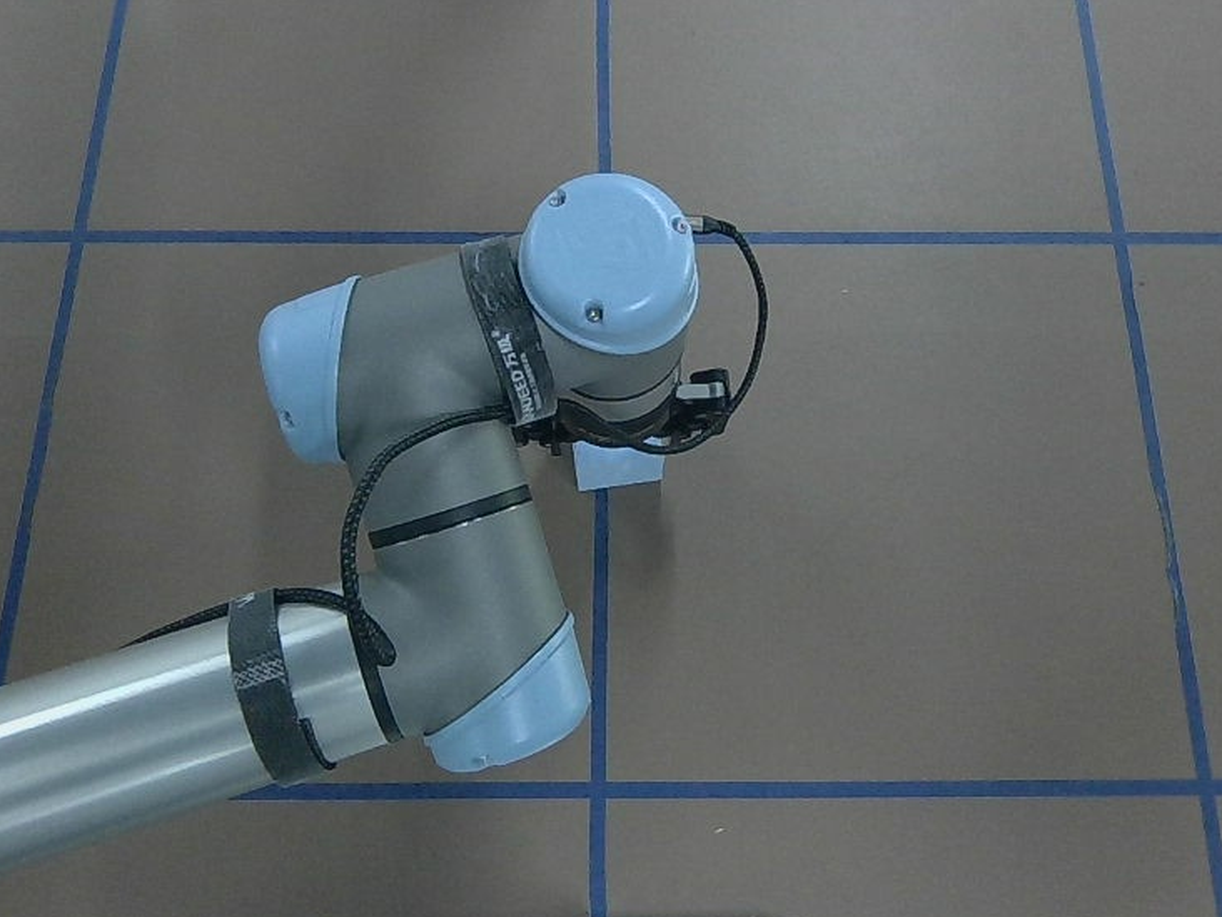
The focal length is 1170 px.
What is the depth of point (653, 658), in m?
0.789
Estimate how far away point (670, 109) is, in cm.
94.0
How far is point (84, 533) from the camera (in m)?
0.814
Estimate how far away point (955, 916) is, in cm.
73.3
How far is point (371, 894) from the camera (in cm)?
73.4
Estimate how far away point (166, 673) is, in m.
0.481
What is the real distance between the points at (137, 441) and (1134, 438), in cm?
71.9
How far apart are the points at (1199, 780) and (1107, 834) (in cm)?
7.2
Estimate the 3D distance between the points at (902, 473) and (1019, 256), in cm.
20.4
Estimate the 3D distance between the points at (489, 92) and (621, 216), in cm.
49.0
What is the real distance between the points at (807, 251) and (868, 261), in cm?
4.8
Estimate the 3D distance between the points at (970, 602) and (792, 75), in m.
0.438
